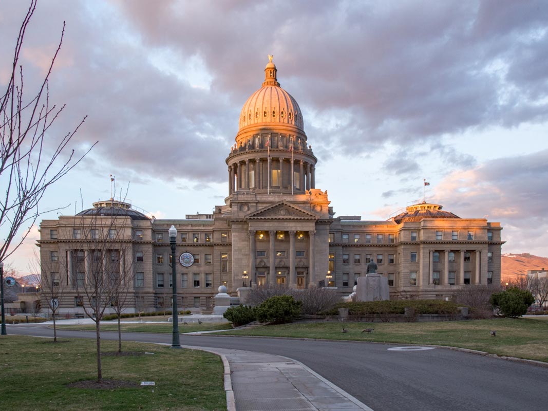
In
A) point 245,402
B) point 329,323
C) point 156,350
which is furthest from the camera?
point 329,323

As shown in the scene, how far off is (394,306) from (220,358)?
22766 millimetres

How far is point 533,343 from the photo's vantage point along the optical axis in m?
24.3

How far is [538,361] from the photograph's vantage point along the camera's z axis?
18.2 metres

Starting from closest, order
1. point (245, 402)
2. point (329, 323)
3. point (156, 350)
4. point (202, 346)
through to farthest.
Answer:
point (245, 402), point (156, 350), point (202, 346), point (329, 323)

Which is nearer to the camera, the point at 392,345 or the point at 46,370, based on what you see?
the point at 46,370

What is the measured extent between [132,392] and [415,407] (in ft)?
23.4

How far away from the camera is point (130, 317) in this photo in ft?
232

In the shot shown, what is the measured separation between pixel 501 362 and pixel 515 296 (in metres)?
25.2

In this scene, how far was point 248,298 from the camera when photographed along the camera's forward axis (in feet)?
183

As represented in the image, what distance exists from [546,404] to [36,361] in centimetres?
1780

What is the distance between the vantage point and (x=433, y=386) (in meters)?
15.1

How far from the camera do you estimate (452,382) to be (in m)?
15.5

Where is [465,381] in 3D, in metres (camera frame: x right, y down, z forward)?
(5.63, 5.20, 15.57)

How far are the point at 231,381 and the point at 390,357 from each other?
27.6 feet

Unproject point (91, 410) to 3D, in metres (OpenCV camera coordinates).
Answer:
(-4.03, 4.52, 11.62)

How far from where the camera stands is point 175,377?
1605cm

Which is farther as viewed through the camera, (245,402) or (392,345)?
(392,345)

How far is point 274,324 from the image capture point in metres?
41.8

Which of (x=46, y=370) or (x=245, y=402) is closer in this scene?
(x=245, y=402)

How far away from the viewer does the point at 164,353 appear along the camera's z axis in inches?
906

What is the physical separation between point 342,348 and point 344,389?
10756 mm

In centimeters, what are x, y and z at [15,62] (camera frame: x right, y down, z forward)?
(-392, -216, 798)
